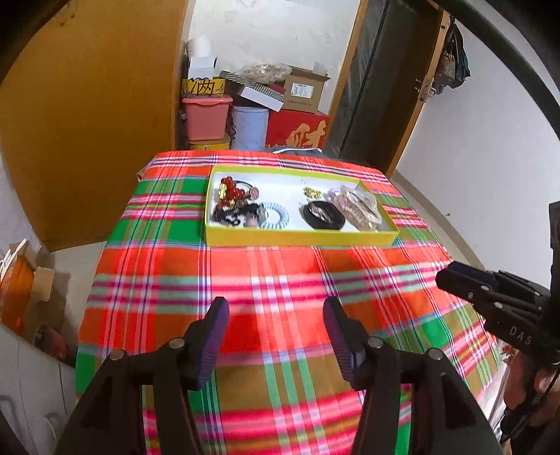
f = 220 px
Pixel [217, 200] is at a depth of 297 millimeters.
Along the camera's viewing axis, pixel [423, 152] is 1521 millimeters out.
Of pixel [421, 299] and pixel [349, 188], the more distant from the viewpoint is pixel [349, 188].
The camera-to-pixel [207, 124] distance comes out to 804 millimeters.
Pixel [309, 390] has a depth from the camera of 159 millimeters.
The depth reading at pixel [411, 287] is 267 millimeters.
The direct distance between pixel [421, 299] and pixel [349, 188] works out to 214 millimeters.
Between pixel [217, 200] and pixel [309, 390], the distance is 264 millimeters.
